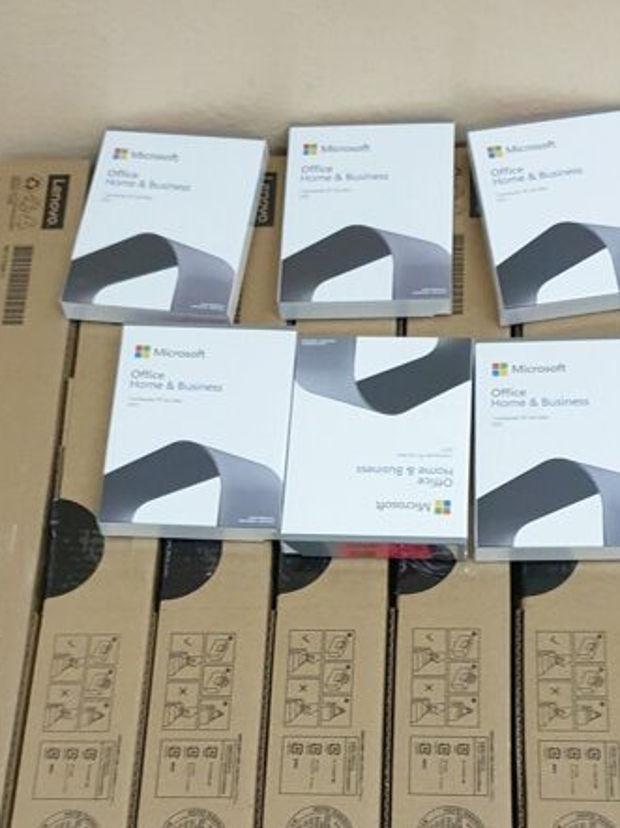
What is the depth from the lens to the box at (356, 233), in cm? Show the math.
Edge pixels: (366, 124), (366, 319)
Physical span parallel to the image plane ≈ 13.1 cm
Span in the image = 319 − 124 = 195 px
Focal length ≈ 1440 px
Distance = focal length × physical span ÷ span in the image = 1440 × 13.1 ÷ 195 = 96.7 cm
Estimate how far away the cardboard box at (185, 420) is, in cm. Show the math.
Edge pixels: (197, 326), (197, 539)
Physical span parallel to the image plane ≈ 13.7 cm
Span in the image = 539 − 326 = 213 px
Distance = focal length × physical span ÷ span in the image = 1440 × 13.7 ÷ 213 = 92.6 cm
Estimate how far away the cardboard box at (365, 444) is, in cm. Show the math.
Edge pixels: (376, 337), (376, 549)
Physical span parallel to the image plane ≈ 13.4 cm
Span in the image = 549 − 337 = 212 px
Distance = focal length × physical span ÷ span in the image = 1440 × 13.4 ÷ 212 = 91.0 cm
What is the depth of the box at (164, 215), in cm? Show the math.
Edge pixels: (78, 226), (254, 226)
Physical span parallel to the image plane ≈ 12.2 cm
Span in the image = 254 − 78 = 176 px
Distance = focal length × physical span ÷ span in the image = 1440 × 12.2 ÷ 176 = 99.8 cm
